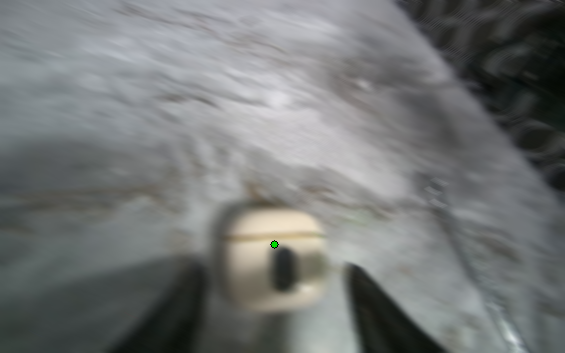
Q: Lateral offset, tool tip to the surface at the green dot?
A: left by 0.1 centimetres
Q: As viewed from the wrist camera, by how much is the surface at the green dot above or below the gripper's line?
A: up by 1.6 centimetres
